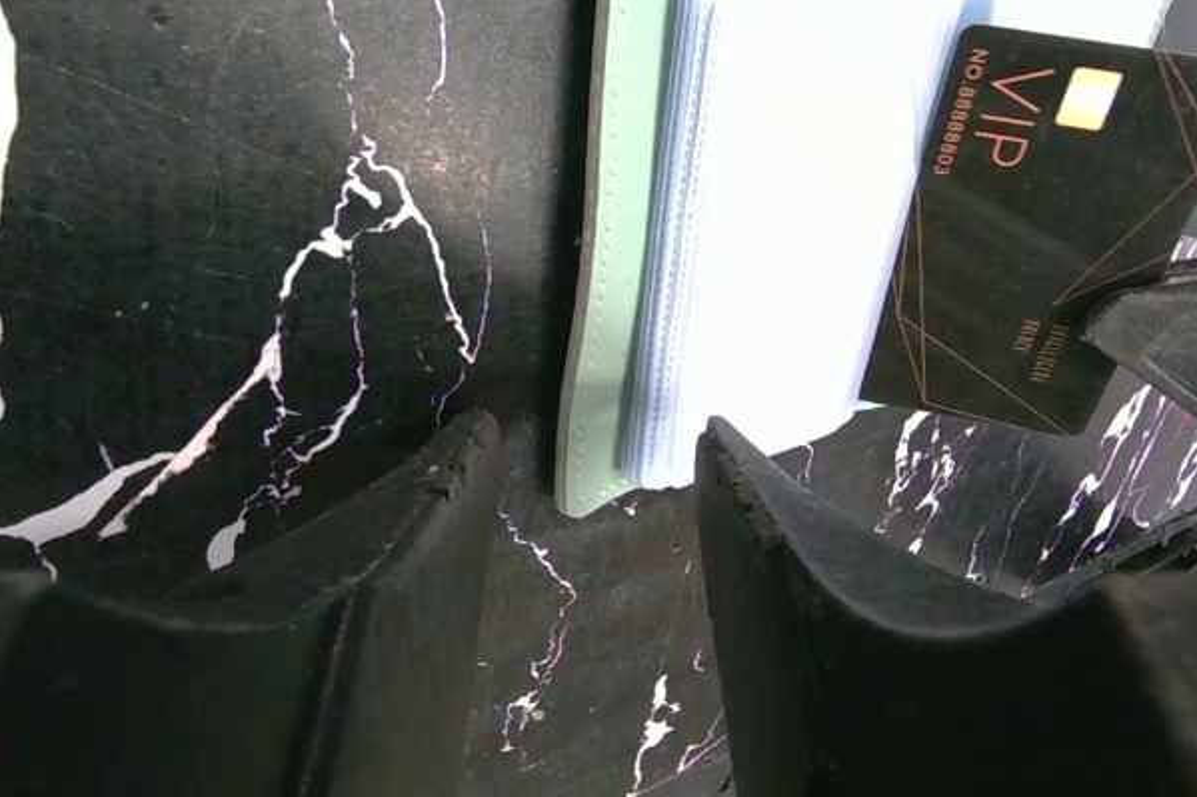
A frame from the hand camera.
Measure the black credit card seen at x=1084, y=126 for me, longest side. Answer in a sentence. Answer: That's around 3.2 inches.
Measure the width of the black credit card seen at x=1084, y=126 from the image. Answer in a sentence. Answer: I'd put it at 2.0 inches.
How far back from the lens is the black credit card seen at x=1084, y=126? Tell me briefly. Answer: Depth: 6.4 inches.
